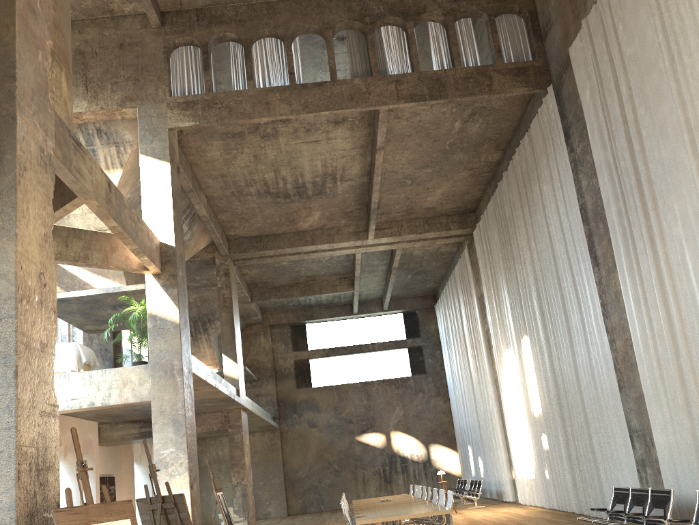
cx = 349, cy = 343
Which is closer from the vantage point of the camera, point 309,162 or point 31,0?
point 31,0

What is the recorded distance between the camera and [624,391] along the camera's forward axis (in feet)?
35.6

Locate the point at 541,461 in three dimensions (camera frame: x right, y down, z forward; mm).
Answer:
(4910, 3012, 15328)

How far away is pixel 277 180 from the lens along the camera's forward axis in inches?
631

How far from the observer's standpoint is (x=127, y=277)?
14.3 meters

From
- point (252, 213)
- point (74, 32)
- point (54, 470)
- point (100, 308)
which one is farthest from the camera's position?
point (252, 213)

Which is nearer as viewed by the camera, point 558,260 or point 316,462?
point 558,260

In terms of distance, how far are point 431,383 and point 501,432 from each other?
29.4ft

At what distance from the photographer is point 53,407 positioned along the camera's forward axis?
4701 millimetres

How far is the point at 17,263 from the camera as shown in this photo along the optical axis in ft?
14.4

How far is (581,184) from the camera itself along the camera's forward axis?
1163 centimetres

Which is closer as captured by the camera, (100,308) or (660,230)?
(660,230)

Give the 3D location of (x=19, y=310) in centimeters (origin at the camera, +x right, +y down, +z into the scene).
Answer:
(-239, -24, 435)

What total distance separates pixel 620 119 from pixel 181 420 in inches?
355

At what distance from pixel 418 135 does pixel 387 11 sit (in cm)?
285

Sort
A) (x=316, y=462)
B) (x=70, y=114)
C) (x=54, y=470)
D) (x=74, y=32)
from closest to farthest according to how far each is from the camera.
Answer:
(x=54, y=470) < (x=70, y=114) < (x=74, y=32) < (x=316, y=462)

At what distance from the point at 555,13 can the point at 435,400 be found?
1842 cm

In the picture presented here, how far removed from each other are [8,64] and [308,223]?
1440cm

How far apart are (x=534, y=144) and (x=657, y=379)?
652cm

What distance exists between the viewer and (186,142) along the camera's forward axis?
13.8 m

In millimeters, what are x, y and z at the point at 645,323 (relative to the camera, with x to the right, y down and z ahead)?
(4750, -321, 9629)

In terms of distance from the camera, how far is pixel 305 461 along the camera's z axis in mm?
27297

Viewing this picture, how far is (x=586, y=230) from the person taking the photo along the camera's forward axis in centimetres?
1168
